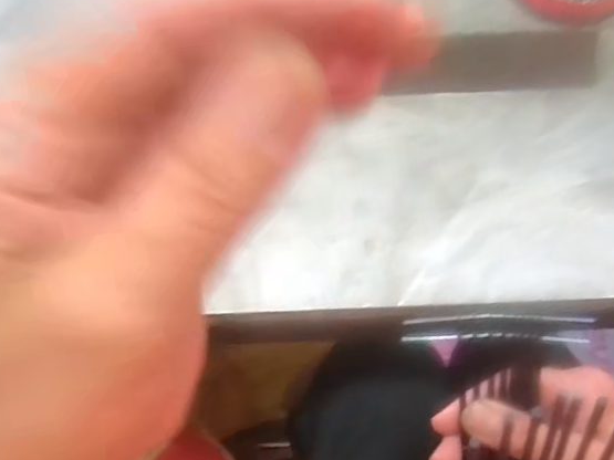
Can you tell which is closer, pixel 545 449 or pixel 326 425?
pixel 545 449

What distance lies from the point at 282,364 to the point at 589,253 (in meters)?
0.70

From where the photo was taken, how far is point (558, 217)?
397 millimetres

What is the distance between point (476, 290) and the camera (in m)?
0.39

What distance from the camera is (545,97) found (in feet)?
1.43

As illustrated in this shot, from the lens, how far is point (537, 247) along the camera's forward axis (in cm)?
39.2

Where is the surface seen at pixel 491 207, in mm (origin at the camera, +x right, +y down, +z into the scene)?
(119, -14, 408)

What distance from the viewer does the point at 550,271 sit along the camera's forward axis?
384 millimetres

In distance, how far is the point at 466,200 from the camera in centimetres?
41.6

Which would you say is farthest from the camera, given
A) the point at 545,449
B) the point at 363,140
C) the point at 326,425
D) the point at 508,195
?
the point at 326,425

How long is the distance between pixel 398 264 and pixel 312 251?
0.180 ft

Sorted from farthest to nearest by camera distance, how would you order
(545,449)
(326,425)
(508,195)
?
1. (326,425)
2. (508,195)
3. (545,449)

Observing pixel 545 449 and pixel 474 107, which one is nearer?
pixel 545 449

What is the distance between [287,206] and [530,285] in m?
0.16

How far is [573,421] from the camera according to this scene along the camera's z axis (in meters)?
0.31

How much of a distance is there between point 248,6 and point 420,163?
0.32m

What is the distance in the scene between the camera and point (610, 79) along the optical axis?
0.44m

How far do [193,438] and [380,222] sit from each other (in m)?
0.47

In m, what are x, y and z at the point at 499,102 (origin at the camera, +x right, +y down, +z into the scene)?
(0.133, -0.086, 0.441)

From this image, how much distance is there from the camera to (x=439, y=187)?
425 millimetres

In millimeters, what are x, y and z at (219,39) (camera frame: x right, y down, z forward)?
(-15, -36, 131)

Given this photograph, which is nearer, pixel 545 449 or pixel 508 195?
pixel 545 449

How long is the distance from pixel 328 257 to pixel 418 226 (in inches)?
2.42
